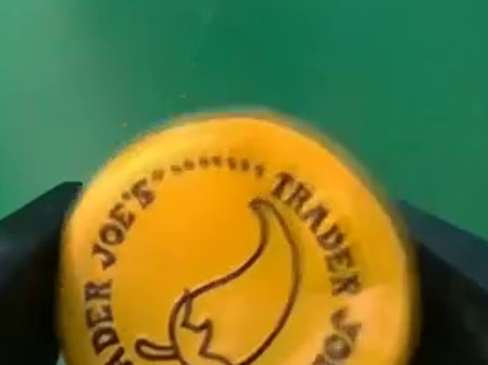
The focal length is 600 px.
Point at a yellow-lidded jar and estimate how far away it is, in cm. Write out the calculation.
Position in the image: (233, 274)
Edges: (59, 275), (415, 275)
Span in the image = 415 - 59 = 356 px
Physical span ≈ 4.6 cm
Distance from the camera = focal length × physical span / span in the image = 600 × 4.6 / 356 = 7.8 cm
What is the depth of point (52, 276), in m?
0.079
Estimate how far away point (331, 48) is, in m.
0.194
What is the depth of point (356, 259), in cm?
7.4
